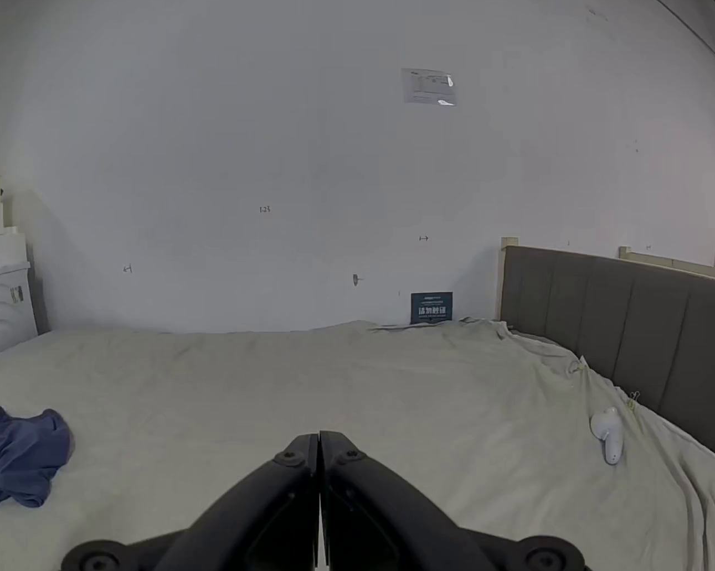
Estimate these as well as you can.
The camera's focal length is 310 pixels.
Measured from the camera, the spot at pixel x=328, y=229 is 1.164 m away.
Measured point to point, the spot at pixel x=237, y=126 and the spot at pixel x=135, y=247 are 0.655 m apart.
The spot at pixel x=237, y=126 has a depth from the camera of 1.065 m.
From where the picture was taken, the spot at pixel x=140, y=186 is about 1.058 m away.
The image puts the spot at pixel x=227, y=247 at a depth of 1.137 m.
